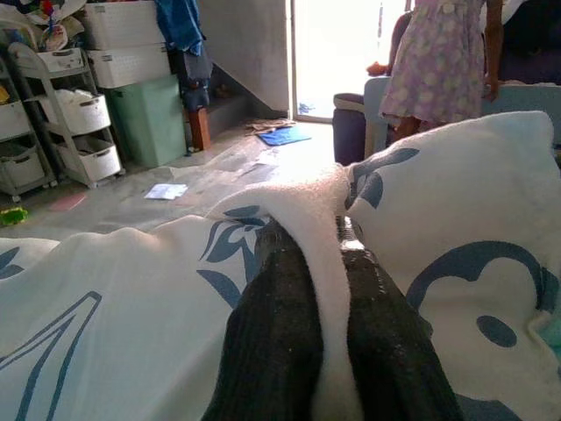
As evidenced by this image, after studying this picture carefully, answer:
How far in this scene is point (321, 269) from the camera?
6.6 cm

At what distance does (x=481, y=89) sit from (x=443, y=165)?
3.773 ft

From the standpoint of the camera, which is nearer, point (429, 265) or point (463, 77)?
point (429, 265)

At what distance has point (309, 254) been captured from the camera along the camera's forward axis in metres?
0.069

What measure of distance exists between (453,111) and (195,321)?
3.659 ft

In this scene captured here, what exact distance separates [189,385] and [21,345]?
0.079m

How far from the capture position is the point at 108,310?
0.393 feet

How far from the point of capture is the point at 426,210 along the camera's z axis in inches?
3.97

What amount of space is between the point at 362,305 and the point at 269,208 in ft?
0.138

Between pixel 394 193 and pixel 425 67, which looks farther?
pixel 425 67

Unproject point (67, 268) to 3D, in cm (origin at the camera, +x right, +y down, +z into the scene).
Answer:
(-9.1, 2.7, 15.3)

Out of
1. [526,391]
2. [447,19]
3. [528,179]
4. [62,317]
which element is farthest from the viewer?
[447,19]

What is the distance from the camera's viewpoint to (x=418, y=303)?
9.0 cm

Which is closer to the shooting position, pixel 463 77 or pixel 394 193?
pixel 394 193

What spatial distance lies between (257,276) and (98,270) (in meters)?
0.100

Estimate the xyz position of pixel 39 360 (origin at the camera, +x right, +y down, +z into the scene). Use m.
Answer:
(-0.078, 0.050, 0.116)

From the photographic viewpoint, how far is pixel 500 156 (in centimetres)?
10.5

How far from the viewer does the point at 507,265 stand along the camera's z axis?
0.095 meters

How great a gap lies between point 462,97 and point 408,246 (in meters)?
1.100

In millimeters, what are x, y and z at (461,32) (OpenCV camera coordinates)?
(513, -484, 990)

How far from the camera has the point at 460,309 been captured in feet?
0.297

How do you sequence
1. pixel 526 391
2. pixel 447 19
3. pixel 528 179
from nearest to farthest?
pixel 526 391 < pixel 528 179 < pixel 447 19

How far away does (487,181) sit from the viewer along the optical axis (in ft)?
0.334
